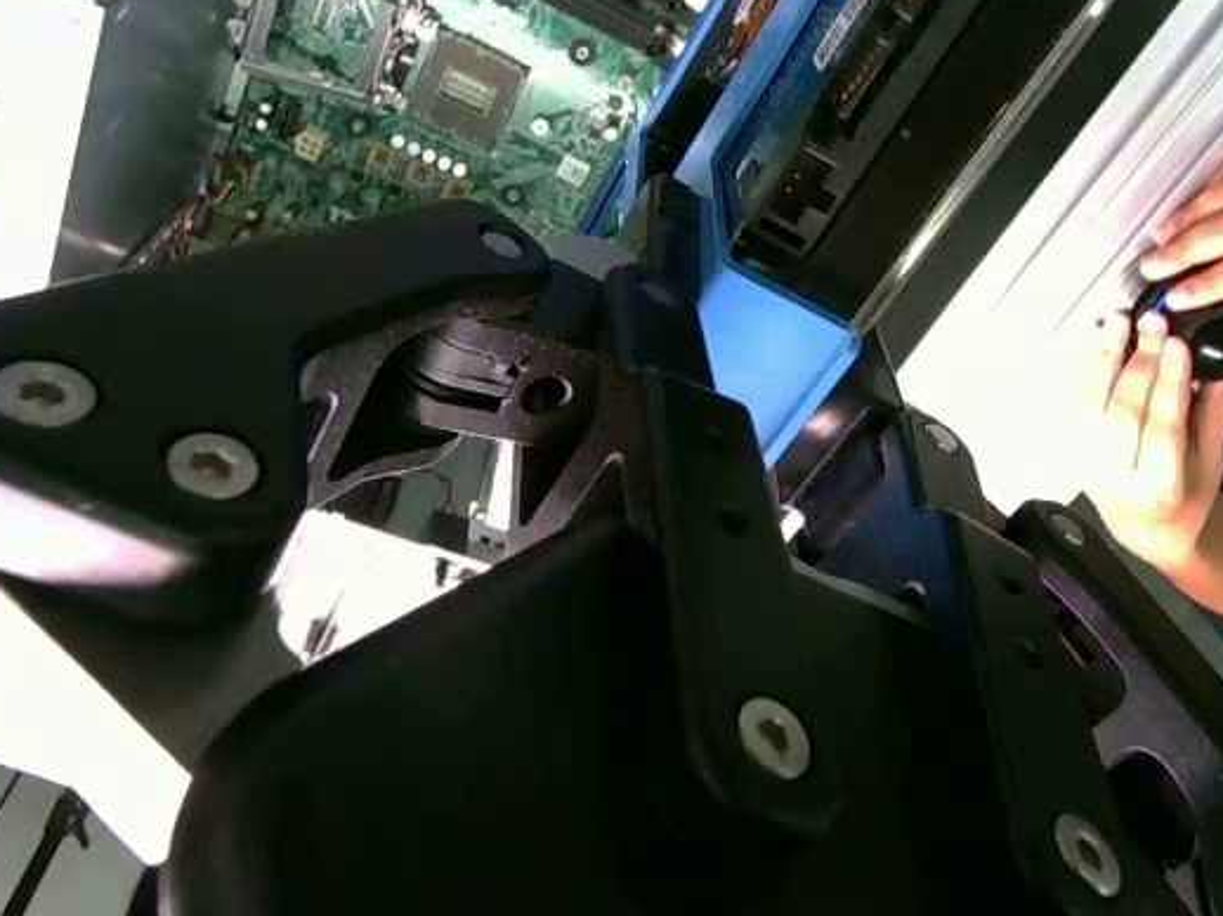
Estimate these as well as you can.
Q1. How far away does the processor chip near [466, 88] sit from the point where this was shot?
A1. 40.7cm

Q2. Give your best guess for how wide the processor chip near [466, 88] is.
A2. 4.0cm

